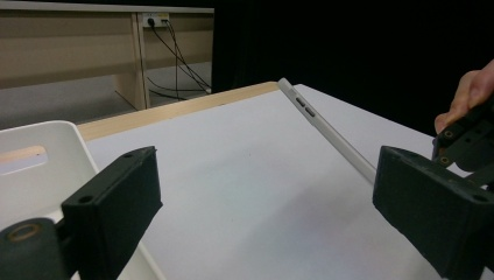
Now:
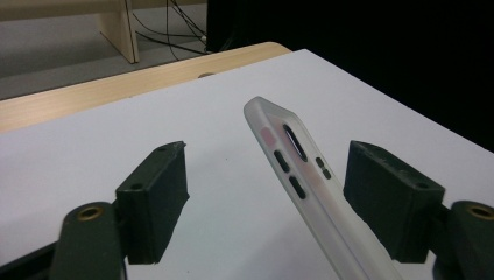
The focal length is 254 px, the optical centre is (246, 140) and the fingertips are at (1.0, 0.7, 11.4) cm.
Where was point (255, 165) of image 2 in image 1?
[274, 156]
